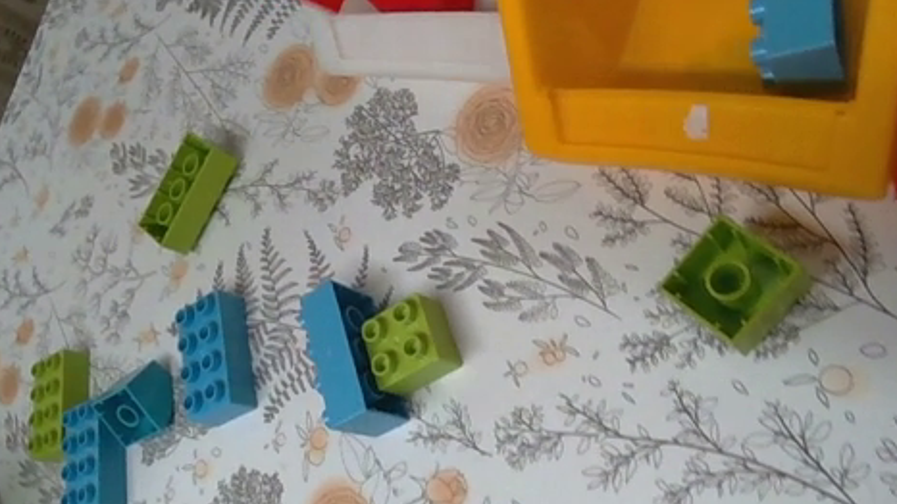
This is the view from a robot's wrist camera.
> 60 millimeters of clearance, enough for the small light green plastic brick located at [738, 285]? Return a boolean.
true
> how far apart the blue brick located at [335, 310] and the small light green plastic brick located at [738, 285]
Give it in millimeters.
157
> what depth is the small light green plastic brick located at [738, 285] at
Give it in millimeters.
241
